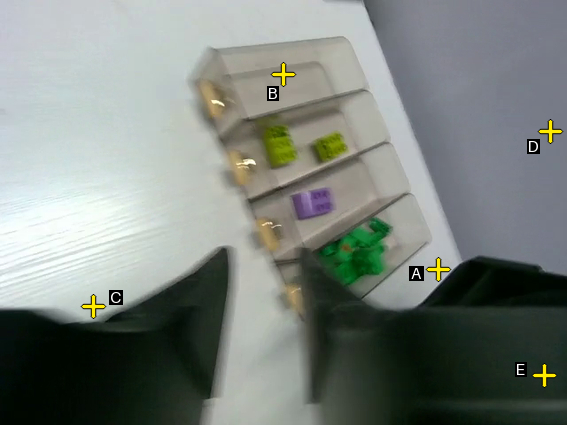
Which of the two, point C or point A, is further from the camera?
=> point A
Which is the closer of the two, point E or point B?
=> point E
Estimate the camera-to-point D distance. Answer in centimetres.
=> 53.4
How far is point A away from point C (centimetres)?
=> 53.3
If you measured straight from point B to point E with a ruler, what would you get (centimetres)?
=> 50.3
